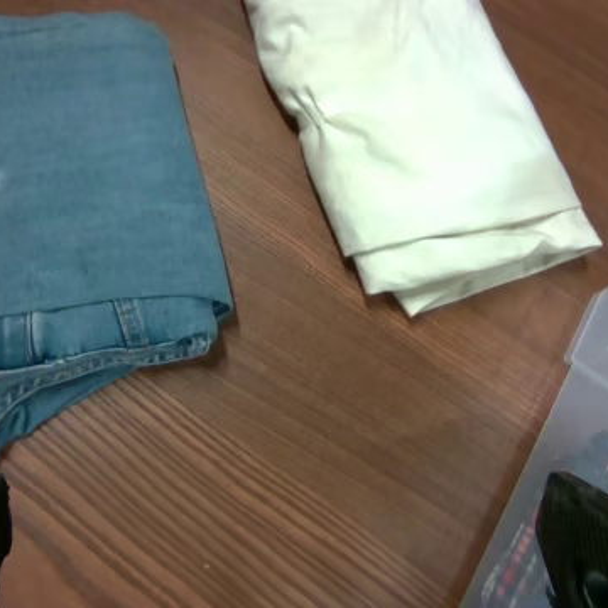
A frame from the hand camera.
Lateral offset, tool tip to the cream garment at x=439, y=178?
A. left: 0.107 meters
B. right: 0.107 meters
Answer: B. right: 0.107 meters
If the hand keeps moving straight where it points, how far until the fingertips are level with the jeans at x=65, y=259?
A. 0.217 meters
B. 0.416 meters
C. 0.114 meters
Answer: A. 0.217 meters
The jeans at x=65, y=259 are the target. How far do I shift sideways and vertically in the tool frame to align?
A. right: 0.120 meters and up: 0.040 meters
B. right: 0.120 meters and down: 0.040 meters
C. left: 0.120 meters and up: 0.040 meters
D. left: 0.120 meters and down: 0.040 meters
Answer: D. left: 0.120 meters and down: 0.040 meters
